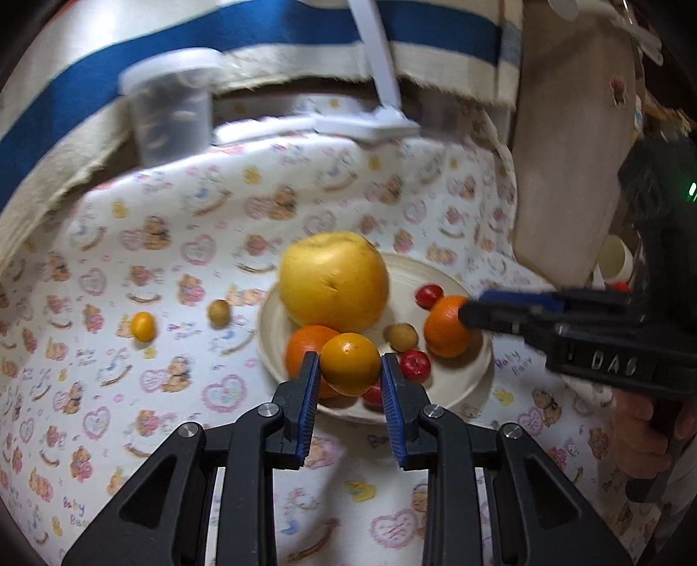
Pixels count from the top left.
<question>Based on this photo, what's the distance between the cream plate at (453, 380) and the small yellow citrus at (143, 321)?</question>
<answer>Around 27.7 centimetres</answer>
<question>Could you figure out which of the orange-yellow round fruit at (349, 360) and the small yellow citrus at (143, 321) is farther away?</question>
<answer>The small yellow citrus</answer>
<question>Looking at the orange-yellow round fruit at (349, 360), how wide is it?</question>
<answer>Around 2.7 centimetres</answer>
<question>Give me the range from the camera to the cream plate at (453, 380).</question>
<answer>Around 18.7 centimetres</answer>
